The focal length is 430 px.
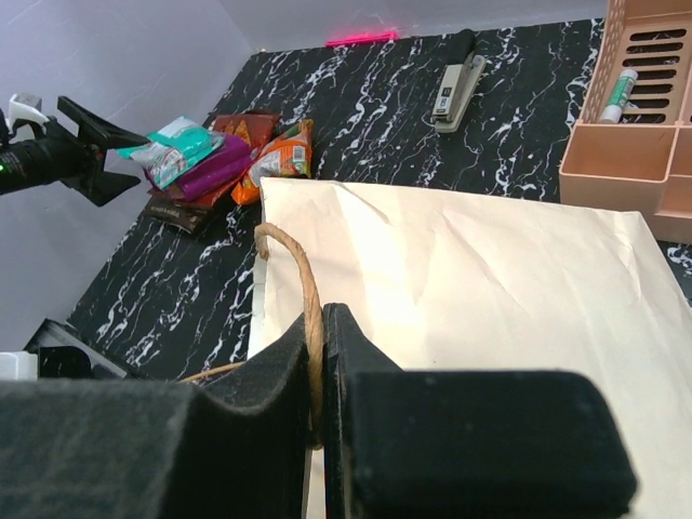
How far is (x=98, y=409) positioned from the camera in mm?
32

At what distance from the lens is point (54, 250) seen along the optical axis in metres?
0.763

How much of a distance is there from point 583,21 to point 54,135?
2.462ft

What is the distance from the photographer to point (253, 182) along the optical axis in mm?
673

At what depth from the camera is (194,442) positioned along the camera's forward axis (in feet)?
0.101

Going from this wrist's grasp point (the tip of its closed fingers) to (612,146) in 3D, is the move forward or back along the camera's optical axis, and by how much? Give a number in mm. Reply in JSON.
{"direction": "forward", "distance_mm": 258}

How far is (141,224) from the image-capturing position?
0.823m

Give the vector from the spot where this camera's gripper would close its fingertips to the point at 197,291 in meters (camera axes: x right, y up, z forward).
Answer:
(-0.223, -0.026, 0.507)

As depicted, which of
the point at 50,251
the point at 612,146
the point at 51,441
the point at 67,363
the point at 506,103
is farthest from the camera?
the point at 50,251

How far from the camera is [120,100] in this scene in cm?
80.1

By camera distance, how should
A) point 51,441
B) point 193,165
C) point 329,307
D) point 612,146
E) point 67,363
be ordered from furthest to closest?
point 193,165, point 67,363, point 612,146, point 329,307, point 51,441

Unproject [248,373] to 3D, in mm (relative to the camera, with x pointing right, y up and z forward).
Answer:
(-19, -22, 83)

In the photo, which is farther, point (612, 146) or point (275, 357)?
point (612, 146)

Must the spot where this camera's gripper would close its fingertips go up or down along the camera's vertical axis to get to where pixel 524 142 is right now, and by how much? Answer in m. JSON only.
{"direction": "up", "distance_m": 0.171}

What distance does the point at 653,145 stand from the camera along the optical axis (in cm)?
38.5

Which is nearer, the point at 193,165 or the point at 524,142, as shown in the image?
the point at 524,142

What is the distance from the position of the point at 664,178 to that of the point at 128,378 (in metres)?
0.693

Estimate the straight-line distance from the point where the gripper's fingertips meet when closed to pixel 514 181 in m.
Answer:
0.440

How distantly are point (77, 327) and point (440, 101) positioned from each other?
71.1cm

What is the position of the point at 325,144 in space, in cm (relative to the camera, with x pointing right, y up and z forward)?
(-3.4, 19.7, 70.5)

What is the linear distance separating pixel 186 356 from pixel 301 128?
0.397m

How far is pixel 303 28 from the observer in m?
0.881

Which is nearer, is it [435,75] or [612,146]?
[612,146]

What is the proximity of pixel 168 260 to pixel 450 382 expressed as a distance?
76.3 cm

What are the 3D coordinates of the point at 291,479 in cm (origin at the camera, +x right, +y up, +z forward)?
(-0.9, -3.3, 6.5)

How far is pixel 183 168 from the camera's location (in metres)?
0.649

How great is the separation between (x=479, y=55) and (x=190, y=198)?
0.500 metres
